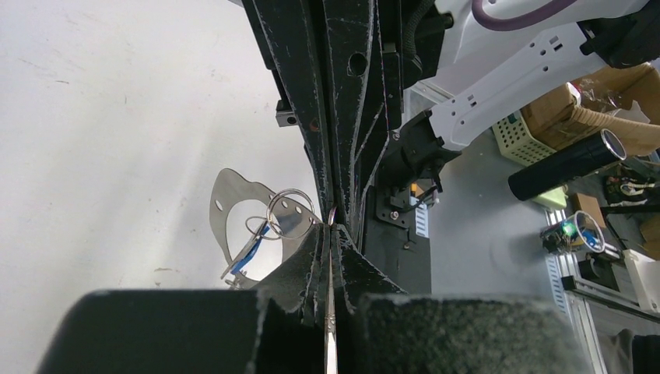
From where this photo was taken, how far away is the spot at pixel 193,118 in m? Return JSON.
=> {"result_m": 0.475}
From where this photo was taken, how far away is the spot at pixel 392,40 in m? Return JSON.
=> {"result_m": 0.181}
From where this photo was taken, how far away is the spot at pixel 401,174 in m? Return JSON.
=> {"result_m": 0.567}
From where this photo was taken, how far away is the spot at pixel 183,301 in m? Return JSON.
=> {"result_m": 0.033}
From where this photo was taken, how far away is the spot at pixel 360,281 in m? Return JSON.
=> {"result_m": 0.083}
